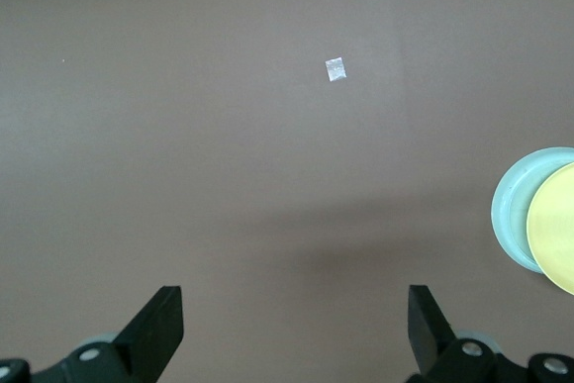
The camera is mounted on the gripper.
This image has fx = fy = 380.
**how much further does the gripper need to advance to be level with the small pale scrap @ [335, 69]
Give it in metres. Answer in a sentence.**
The forward offset of the small pale scrap @ [335, 69] from the gripper's fingertips along the tool axis is 0.392 metres.

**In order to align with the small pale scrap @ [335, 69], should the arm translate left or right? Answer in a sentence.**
From the hand's current position, the small pale scrap @ [335, 69] is to the right.

